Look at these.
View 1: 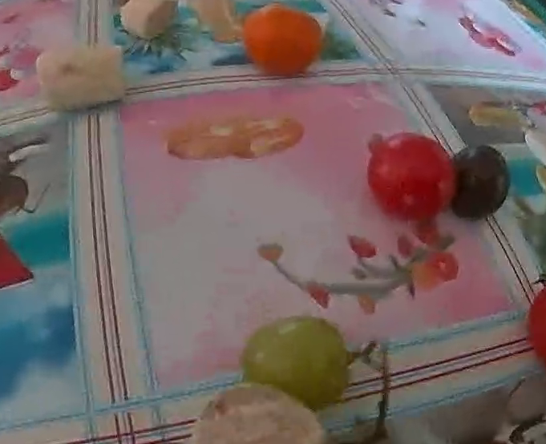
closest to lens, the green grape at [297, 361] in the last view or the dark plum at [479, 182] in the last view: The green grape
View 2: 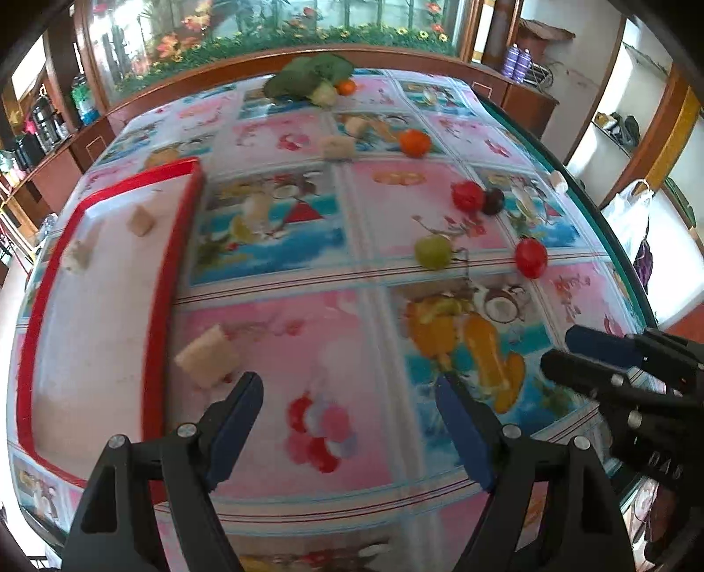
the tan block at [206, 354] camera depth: 5 in
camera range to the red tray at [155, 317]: 5 in
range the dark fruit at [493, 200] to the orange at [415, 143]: 4 in
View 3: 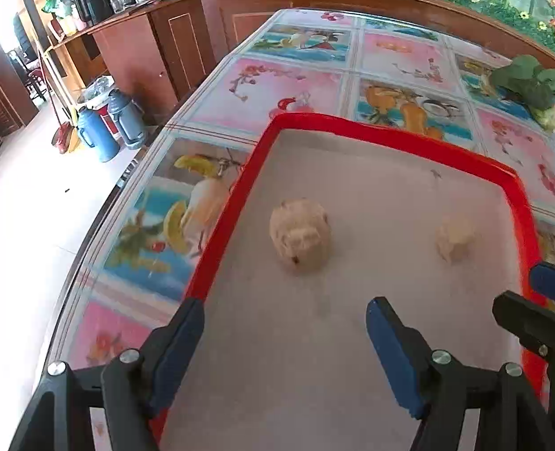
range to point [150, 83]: 46 in
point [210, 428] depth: 4 in
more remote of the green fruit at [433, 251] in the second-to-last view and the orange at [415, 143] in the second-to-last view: The orange
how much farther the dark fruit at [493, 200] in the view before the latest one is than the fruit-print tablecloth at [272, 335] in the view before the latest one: 2 in
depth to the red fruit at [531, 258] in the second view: 7 in
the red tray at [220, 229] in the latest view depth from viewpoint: 6 in
